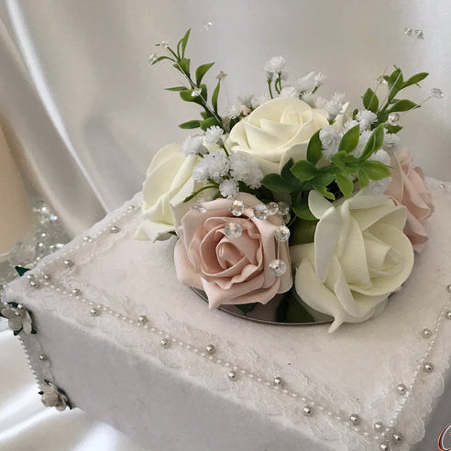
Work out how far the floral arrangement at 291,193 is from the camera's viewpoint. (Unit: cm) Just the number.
45.2
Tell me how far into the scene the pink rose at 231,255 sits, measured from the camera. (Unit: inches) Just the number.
17.1
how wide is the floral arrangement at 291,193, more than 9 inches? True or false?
false
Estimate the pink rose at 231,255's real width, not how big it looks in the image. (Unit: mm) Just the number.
61
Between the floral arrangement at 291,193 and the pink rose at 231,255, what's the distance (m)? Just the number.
0.050
